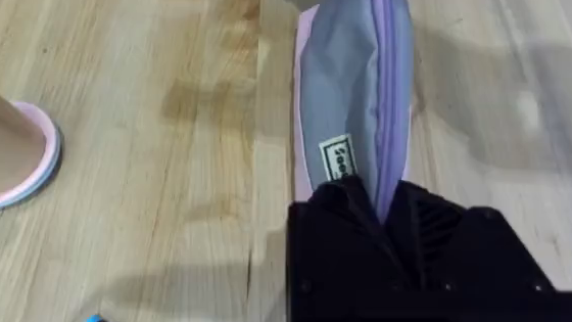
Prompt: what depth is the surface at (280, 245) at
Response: Approx. 25.1 cm

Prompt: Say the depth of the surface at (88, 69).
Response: Approx. 30.1 cm

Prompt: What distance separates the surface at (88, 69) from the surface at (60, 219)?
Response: Approx. 12.6 cm

